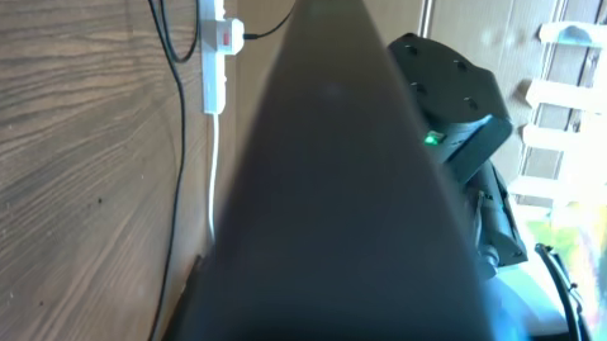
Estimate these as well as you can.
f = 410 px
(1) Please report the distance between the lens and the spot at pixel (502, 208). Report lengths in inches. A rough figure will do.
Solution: 10 in
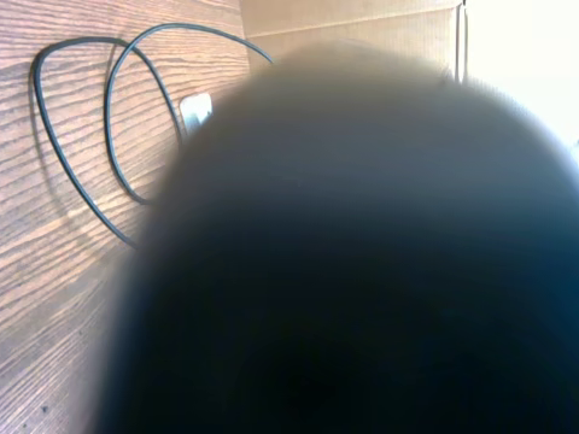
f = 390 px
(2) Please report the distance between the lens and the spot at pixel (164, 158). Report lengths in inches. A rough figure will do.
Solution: 19 in
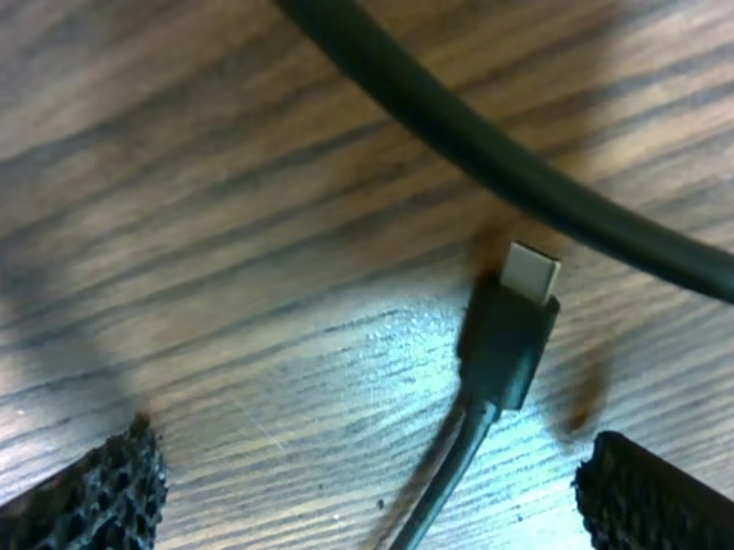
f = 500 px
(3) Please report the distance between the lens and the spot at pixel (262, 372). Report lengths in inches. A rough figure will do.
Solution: 4 in
